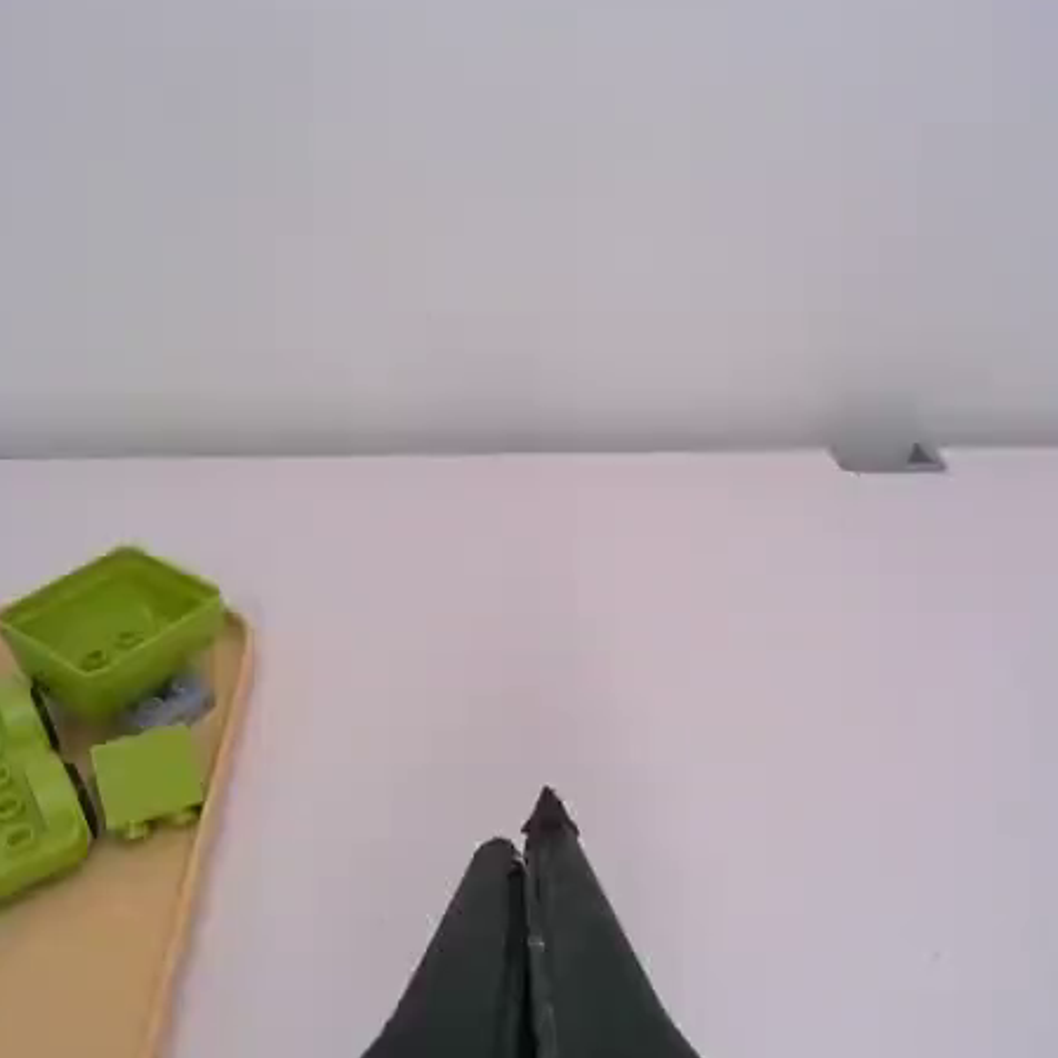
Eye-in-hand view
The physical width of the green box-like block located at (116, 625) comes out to 7.0 centimetres.
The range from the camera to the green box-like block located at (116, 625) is 37.6 centimetres.
